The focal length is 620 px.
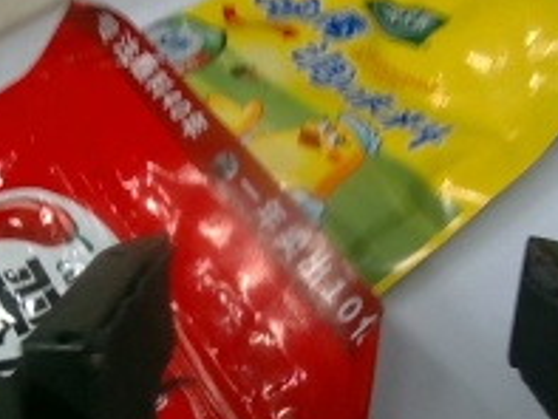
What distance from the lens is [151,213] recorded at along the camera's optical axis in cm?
16.2

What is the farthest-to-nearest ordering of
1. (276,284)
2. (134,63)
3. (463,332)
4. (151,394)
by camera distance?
(134,63), (463,332), (276,284), (151,394)

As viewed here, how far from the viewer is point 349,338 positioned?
13.0cm

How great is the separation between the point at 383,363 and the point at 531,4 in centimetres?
14.6

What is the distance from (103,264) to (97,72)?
11.2 cm

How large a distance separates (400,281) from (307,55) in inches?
3.39

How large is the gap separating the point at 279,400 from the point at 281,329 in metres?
0.016

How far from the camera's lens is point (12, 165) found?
0.177 meters

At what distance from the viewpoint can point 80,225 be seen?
0.541 feet

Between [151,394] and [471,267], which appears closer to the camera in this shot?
[151,394]

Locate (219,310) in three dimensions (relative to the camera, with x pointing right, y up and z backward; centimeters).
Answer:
(-1.4, -2.4, -14.3)

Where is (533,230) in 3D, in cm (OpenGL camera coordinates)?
(7.7, -0.7, -18.5)

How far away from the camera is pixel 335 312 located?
0.134m

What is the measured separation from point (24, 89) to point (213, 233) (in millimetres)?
82

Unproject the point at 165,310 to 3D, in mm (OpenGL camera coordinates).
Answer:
(-17, -15, -94)

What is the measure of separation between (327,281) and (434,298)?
1.88 inches

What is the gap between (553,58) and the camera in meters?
0.208

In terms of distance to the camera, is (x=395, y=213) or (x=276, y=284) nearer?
(x=276, y=284)

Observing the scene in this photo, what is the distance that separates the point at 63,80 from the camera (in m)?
0.187

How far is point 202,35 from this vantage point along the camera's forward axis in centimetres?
22.3

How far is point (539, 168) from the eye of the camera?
202 mm

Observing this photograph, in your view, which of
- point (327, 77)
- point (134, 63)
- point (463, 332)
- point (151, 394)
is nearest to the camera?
point (151, 394)

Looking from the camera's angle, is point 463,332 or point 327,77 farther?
point 327,77
